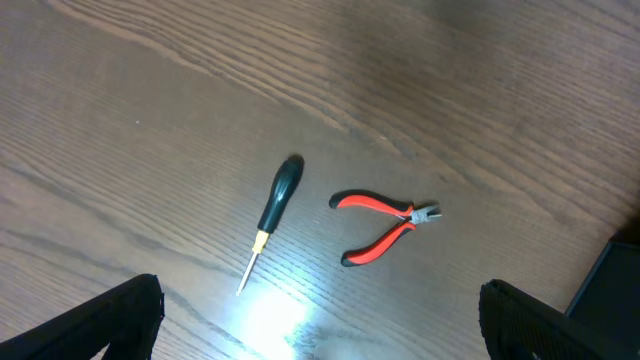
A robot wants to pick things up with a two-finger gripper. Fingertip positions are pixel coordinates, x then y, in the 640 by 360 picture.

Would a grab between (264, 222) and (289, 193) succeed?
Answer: No

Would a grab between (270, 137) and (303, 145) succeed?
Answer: No

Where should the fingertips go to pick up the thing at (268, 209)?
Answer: [[259, 200], [294, 215]]

